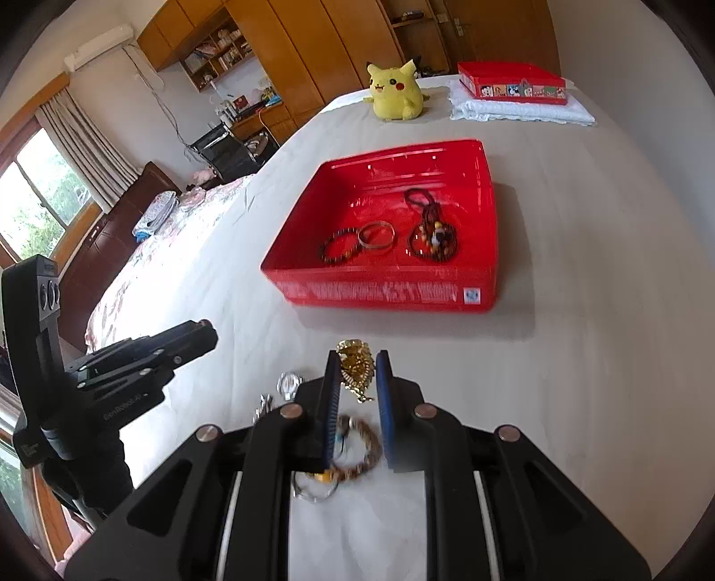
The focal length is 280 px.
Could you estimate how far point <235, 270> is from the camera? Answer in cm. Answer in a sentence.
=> Point <235, 270> appears at a camera distance of 44.7 centimetres.
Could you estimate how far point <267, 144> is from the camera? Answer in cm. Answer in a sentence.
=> Point <267, 144> appears at a camera distance of 221.2 centimetres.
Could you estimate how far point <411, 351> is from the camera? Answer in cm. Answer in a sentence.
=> Point <411, 351> appears at a camera distance of 25.3 centimetres.
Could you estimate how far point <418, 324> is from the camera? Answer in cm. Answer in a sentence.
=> Point <418, 324> appears at a camera distance of 26.6 centimetres.
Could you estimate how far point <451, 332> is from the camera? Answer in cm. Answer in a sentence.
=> Point <451, 332> appears at a camera distance of 24.8 centimetres.
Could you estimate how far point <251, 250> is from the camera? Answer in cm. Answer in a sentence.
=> Point <251, 250> appears at a camera distance of 46.2 centimetres.
